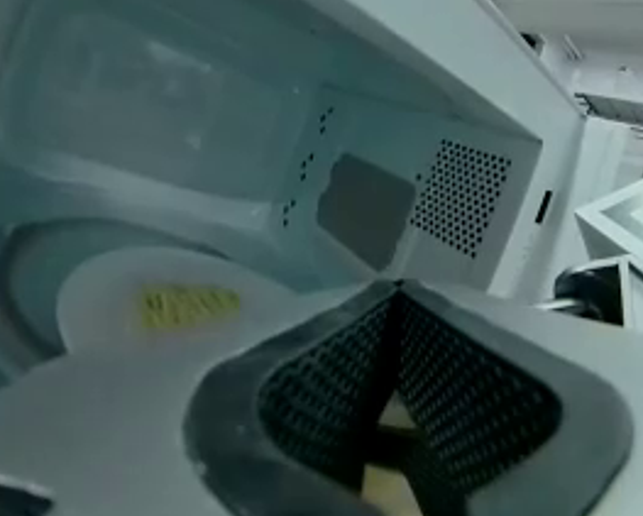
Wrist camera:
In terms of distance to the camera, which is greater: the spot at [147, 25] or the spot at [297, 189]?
the spot at [297, 189]
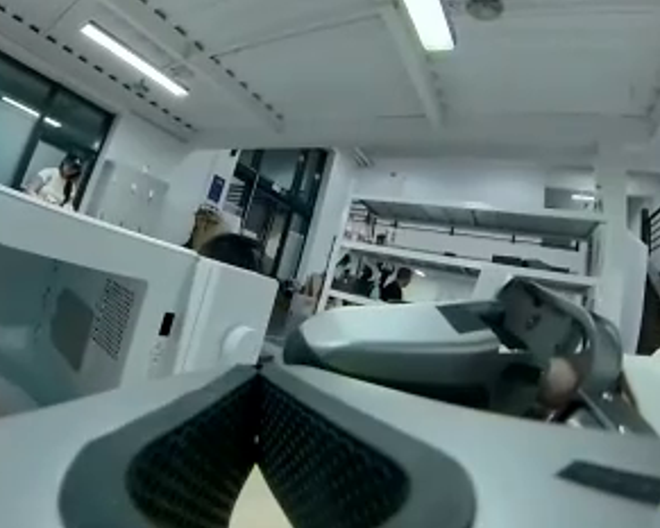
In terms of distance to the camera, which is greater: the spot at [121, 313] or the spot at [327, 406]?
the spot at [121, 313]
